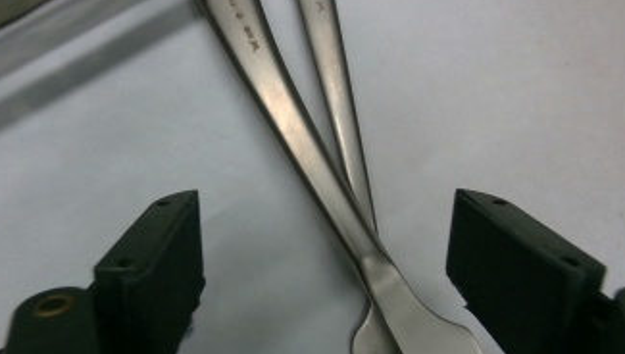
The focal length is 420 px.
Of the point at (77, 129) and the point at (116, 272), the one sitting further away is the point at (77, 129).
From the viewpoint of this photo, the point at (595, 143) is 5.9 in away.
The point at (199, 60) sits 4.9 in from the camera.
The image puts the point at (514, 114) at a depth of 5.7 in.
